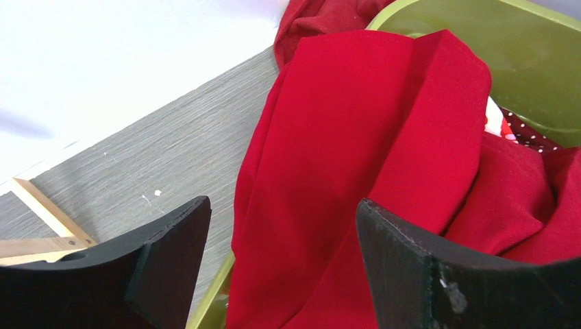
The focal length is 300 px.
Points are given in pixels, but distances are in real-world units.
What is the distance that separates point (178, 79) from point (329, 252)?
0.333 m

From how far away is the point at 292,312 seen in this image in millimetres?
162

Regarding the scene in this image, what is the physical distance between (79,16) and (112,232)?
0.249 m

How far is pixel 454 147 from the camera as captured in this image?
174 mm

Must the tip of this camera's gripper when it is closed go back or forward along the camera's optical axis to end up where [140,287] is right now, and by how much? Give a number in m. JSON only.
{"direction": "back", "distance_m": 0.069}

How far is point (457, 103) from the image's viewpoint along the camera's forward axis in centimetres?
18.0

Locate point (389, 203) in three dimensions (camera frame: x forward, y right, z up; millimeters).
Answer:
(161, 56, -19)

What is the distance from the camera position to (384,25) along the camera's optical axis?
0.706ft

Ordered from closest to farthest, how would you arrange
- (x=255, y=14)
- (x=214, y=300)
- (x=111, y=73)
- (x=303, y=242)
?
(x=303, y=242) → (x=214, y=300) → (x=111, y=73) → (x=255, y=14)

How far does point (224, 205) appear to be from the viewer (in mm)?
370

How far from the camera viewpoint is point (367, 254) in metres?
0.130

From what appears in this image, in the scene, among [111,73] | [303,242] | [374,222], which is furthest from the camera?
[111,73]

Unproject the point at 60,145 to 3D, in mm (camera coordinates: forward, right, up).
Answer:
(401, -309, 31)

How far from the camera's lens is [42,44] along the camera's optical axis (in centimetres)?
27.8

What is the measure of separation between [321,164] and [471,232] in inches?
3.48

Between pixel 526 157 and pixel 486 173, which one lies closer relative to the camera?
pixel 486 173

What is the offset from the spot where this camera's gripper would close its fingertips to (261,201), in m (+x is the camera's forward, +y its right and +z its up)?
(0.023, -0.012, -0.001)

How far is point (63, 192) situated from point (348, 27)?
1.375ft

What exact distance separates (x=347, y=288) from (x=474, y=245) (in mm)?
71

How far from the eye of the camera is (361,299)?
0.157 m

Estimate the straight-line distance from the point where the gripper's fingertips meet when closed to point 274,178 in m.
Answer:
0.027

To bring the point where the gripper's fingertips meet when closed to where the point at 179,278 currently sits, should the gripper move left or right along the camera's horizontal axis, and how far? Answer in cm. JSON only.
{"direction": "left", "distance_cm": 3.6}

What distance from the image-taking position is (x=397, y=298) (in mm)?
95

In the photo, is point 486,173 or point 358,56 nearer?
point 486,173

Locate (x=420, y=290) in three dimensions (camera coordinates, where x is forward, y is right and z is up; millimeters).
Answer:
(80, 36, -33)

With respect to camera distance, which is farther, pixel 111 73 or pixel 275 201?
pixel 111 73

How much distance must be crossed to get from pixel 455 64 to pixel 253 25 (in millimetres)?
287
